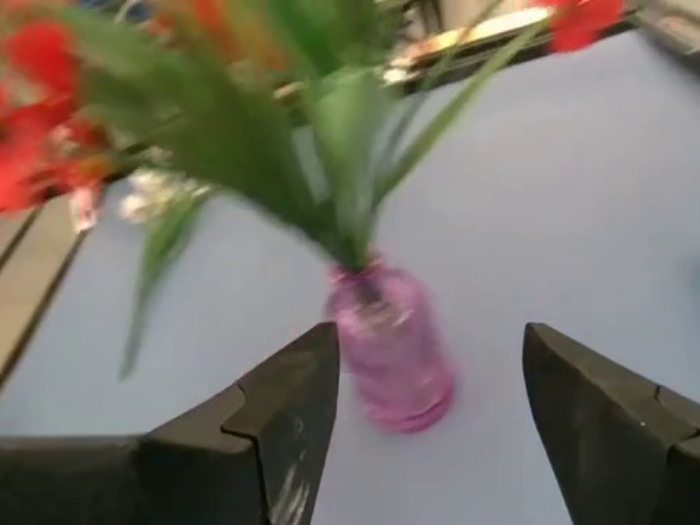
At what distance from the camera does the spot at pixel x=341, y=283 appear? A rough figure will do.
24 centimetres

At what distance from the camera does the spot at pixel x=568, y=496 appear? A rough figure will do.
8 centimetres

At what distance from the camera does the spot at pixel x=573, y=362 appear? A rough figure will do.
8 centimetres

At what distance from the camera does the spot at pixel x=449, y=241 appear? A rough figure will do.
41 centimetres

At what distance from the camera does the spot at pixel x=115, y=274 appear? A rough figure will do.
52 centimetres

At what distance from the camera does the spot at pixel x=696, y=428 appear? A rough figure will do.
6 centimetres

